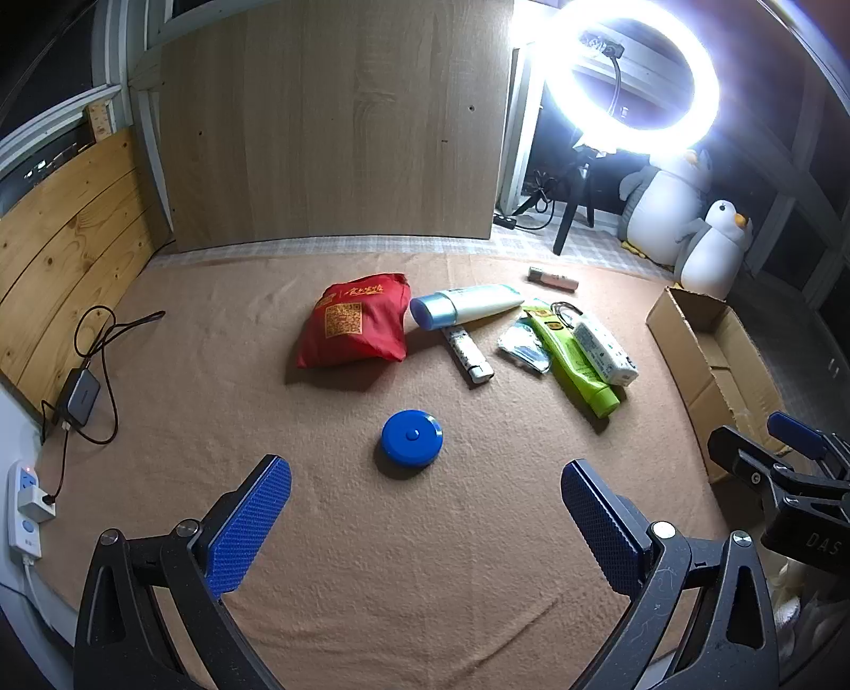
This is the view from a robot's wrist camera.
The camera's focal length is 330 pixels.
I'd like to know the distance between the blue cap at (x=411, y=437) and the wooden board at (x=308, y=115).
1) 281 millimeters
2) 445 millimeters
3) 177 millimeters
2) 445 millimeters
How wide does the hand have to open to take the blue cap at (x=411, y=437)?
1) 50 millimeters
2) 11 millimeters
3) 18 millimeters
4) 30 millimeters
1) 50 millimeters
In terms of distance to the camera, which is greater: the blue cap at (x=411, y=437) or the wooden board at (x=308, y=115)?
1) the wooden board
2) the blue cap
1) the wooden board
